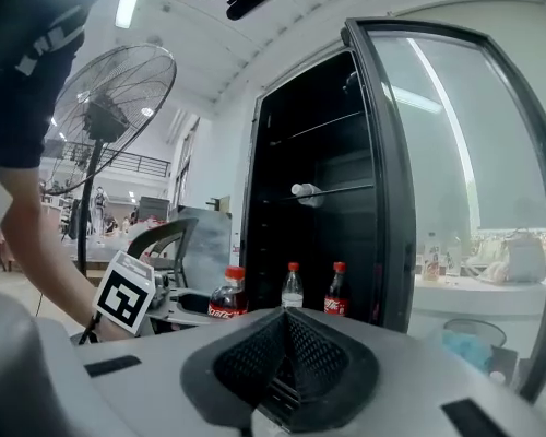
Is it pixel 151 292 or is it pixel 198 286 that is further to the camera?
pixel 198 286

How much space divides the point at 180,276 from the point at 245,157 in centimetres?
141.5

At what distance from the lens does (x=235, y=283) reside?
0.793 feet

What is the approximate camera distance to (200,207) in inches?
101.83

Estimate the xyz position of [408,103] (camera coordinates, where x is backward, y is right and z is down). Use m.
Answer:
(-0.724, 0.842, -0.757)

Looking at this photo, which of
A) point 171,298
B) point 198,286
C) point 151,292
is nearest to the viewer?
point 151,292

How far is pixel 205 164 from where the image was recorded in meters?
2.706

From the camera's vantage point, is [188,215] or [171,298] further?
[188,215]

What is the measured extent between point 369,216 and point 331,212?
0.146m

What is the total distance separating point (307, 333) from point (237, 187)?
1.780 meters

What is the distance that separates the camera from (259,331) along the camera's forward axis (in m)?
0.079

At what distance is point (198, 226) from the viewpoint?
4.673ft

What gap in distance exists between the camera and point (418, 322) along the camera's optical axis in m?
0.438

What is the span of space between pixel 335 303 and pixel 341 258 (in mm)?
239

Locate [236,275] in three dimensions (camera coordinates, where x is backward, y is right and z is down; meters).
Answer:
(-0.243, -0.058, 0.088)

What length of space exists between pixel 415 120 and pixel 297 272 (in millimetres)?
1114

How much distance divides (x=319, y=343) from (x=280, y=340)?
0.113ft

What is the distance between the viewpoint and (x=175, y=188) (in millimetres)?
6595

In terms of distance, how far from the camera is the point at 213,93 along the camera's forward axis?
8.514 feet

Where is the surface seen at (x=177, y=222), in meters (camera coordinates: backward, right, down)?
(-0.847, -0.529, 0.016)

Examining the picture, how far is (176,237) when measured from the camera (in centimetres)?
122.5

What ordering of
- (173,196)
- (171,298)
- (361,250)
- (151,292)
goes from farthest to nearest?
1. (173,196)
2. (361,250)
3. (171,298)
4. (151,292)

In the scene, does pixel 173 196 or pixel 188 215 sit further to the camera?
pixel 173 196
